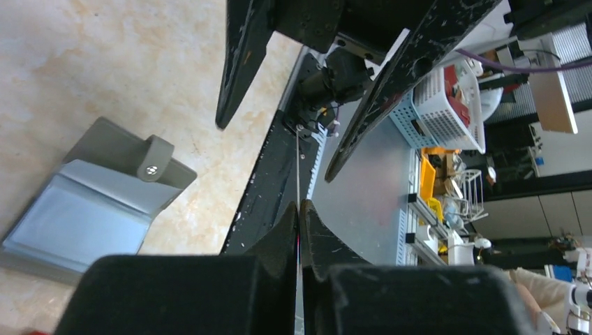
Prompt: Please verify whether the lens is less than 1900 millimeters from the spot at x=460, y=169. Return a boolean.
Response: false

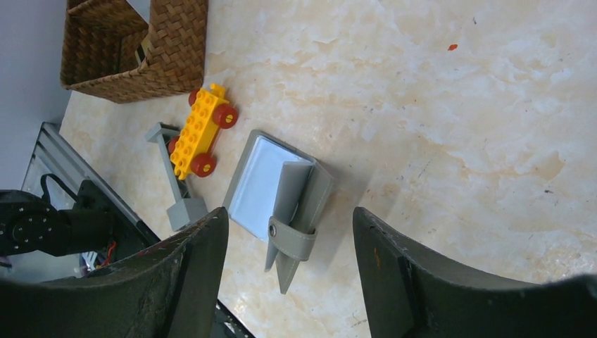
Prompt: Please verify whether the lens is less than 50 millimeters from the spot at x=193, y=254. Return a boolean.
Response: false

